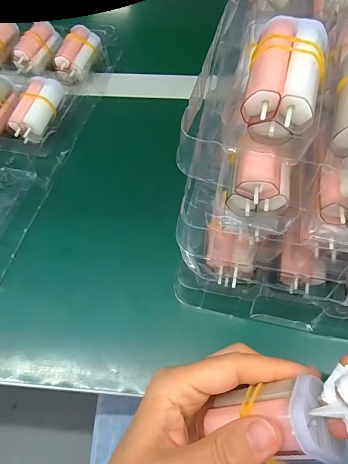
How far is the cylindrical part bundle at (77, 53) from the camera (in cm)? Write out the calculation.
Edge pixels: (90, 30), (62, 80)
True size ≈ 6.4 cm
Apparent size = √((90 − 62)² + (80 − 30)²) = 57 px
Focal length ≈ 330 px
Distance = focal length × true size / apparent size = 330 × 6.4 / 57 = 37.1 cm
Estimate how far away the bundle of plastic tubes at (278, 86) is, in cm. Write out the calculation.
Edge pixels: (297, 17), (271, 141)
True size ≈ 6.9 cm
Apparent size = √((297 − 271)² + (141 − 17)²) = 127 px
Distance = focal length × true size / apparent size = 330 × 6.9 / 127 = 17.9 cm
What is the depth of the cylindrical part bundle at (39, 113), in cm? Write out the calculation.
Edge pixels: (56, 79), (25, 143)
True size ≈ 7.0 cm
Apparent size = √((56 − 25)² + (143 − 79)²) = 71 px
Distance = focal length × true size / apparent size = 330 × 7.0 / 71 = 32.5 cm
